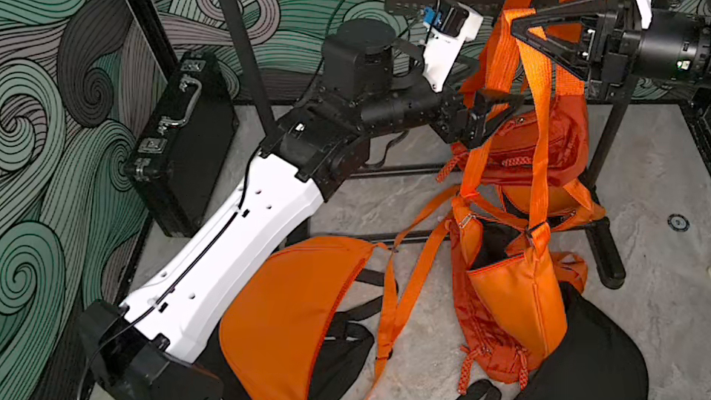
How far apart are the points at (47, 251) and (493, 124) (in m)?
0.714
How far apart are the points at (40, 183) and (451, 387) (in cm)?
69.8
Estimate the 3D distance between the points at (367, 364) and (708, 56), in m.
0.681
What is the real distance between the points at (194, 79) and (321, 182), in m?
0.591
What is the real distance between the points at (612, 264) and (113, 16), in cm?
101.6
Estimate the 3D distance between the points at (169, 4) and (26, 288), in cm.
58.7
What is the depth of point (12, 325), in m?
0.755
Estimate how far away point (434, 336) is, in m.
0.896
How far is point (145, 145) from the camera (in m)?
0.877
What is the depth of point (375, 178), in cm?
109.9
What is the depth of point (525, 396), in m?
0.813
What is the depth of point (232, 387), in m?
0.791
